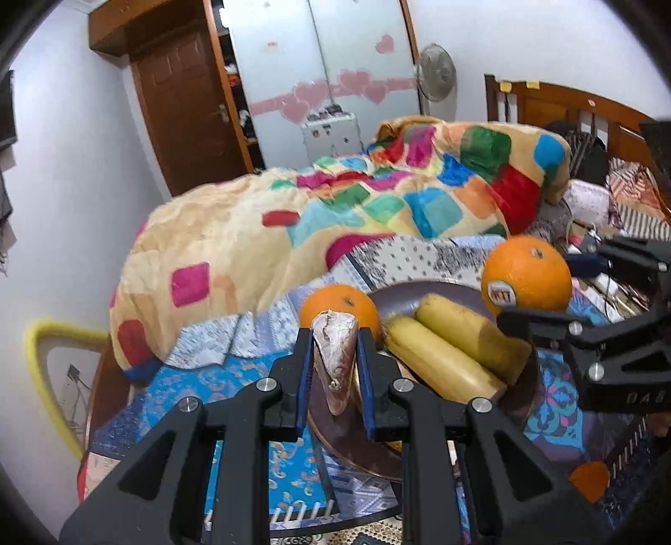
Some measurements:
hey which is further back, the spot at pixel (362,225) or the spot at pixel (299,407)
=> the spot at pixel (362,225)
How far does the spot at pixel (540,352) lie from the point of view of this shot in metres?
=> 0.172 m
camera distance: the spot at pixel (339,331) less than the spot at pixel (310,214)?
=> yes
Please tell me the depth of the spot at pixel (533,202) as seen from the camera. Answer in metres.
=> 0.442 m
Is the spot at pixel (236,200) less than 0.5 m from the camera?
=> no
How far do you reckon the spot at pixel (236,200) is from the spot at pixel (339,331) in metres?
=> 0.708 m
